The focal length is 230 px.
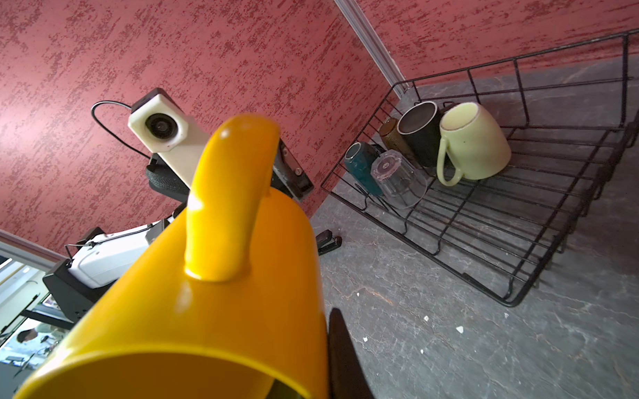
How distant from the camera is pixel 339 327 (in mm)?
83

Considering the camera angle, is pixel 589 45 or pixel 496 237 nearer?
pixel 496 237

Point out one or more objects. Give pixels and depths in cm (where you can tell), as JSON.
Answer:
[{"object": "rack", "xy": [491, 67]}, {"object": "black stapler", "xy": [328, 239], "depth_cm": 59.5}, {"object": "pale green mug", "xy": [476, 143], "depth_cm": 36.4}]

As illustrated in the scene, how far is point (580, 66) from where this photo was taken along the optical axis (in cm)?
41.2

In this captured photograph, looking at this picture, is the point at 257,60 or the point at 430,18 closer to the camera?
the point at 430,18

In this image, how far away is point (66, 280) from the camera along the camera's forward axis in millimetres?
323

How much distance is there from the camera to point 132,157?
1.978ft

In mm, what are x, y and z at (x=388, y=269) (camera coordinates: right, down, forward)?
(137, 130, 470)

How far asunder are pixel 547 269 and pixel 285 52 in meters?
0.723

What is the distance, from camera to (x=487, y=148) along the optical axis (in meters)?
0.366

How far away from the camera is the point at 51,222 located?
580mm

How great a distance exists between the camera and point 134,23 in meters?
0.528

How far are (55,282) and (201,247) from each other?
436 millimetres

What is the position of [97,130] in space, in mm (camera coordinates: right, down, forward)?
(-550, -161, 560)

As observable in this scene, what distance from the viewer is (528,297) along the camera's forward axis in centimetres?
30.6

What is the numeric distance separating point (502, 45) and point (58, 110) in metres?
1.013

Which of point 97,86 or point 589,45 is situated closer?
point 589,45

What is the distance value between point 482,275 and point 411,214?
174 millimetres
